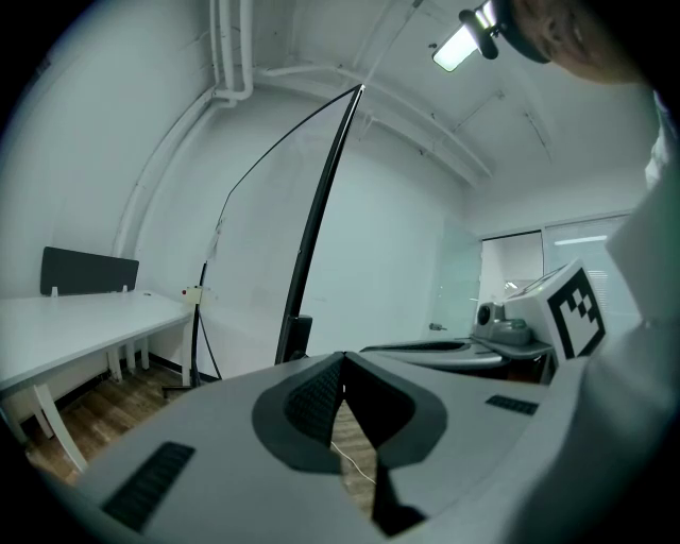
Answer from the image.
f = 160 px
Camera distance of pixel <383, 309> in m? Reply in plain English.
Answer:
Its depth is about 1.62m.
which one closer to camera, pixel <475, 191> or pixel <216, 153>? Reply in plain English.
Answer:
Pixel <216, 153> sits closer.
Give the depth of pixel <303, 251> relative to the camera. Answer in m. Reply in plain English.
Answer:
That's 0.22m.
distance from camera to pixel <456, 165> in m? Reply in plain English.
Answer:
Its depth is about 1.78m.
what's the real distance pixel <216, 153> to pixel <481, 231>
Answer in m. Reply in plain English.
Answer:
Looks like 3.45m.
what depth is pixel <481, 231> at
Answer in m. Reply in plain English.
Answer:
Depth: 1.85m.
